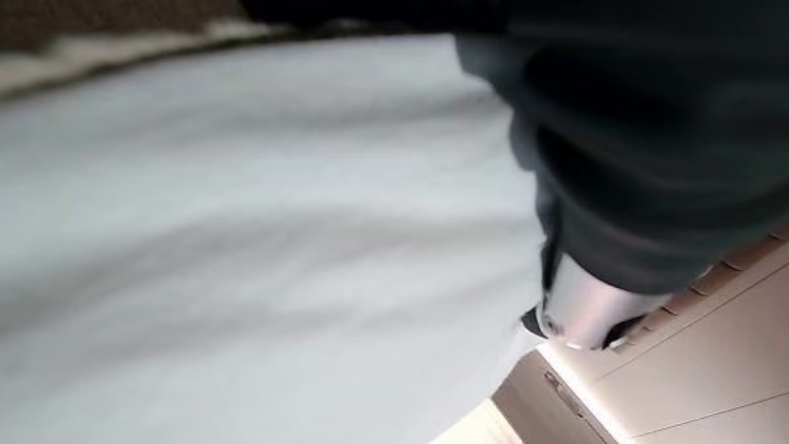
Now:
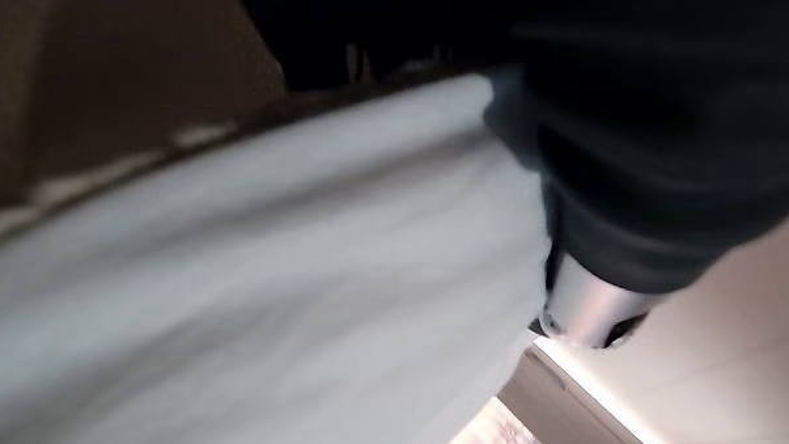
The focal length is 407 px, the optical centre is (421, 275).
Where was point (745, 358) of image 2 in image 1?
[769, 405]
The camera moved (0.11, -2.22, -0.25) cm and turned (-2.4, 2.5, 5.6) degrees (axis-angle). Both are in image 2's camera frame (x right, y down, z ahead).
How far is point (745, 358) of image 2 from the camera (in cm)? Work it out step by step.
In image 1: (769, 405)
Lens distortion: small
Without the rotation = (769, 405) rotated by (2.4, -2.5, -5.6) degrees = (746, 350)
Shift in y = 350 - 358 = -8 px, too small to triangulate
Depth ≈ 113.8 cm
